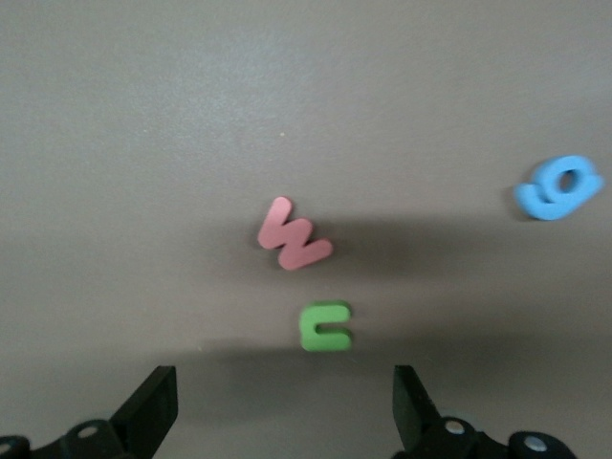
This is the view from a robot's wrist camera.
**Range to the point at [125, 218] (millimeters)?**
180 mm from the camera.

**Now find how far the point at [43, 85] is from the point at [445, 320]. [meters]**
Estimated: 0.223 m.

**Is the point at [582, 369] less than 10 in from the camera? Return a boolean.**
true

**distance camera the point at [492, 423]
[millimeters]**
196 mm or so.

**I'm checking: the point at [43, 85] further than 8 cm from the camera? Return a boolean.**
true

